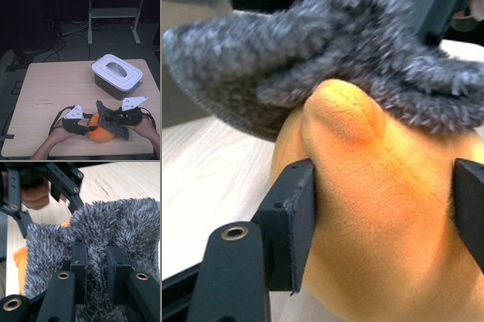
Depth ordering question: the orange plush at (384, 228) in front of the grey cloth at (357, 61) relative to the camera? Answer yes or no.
Yes.
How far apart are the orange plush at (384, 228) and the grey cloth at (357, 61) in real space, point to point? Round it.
Approx. 6 cm.
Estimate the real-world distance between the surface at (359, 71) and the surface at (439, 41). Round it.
Approx. 3 cm.
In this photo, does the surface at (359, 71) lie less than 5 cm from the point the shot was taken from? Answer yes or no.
No.
